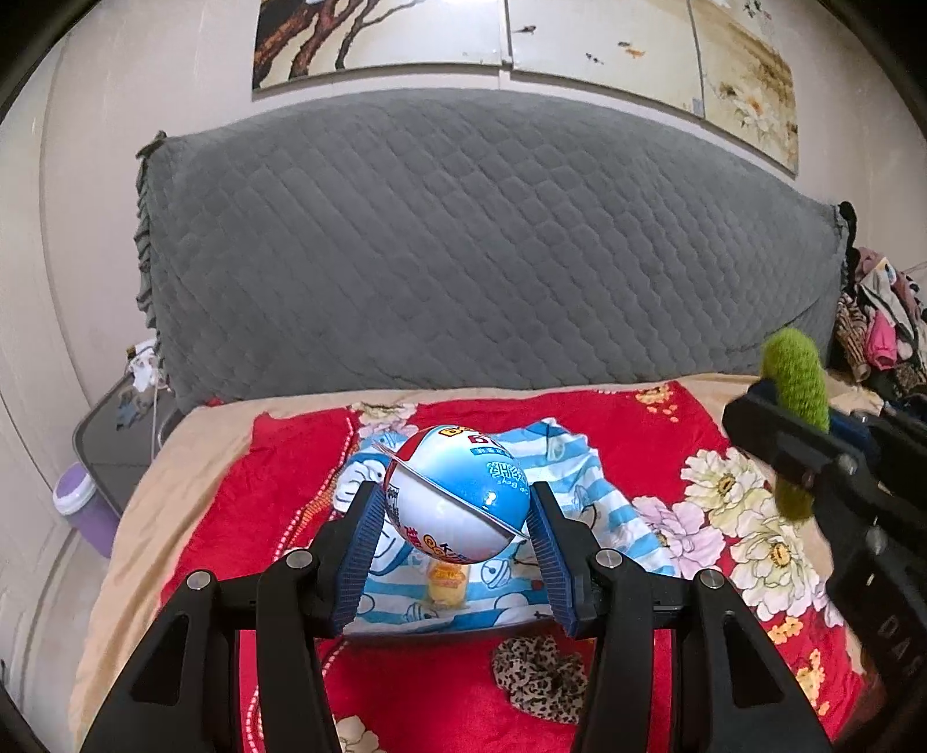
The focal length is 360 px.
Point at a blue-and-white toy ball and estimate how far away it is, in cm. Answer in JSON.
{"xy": [462, 516], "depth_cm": 9.9}
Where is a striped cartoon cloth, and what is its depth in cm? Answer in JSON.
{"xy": [507, 592], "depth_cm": 33.2}
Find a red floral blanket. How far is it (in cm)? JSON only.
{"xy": [426, 694], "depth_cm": 24.4}
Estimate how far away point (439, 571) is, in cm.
33.2
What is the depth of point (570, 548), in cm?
8.4
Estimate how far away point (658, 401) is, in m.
0.58
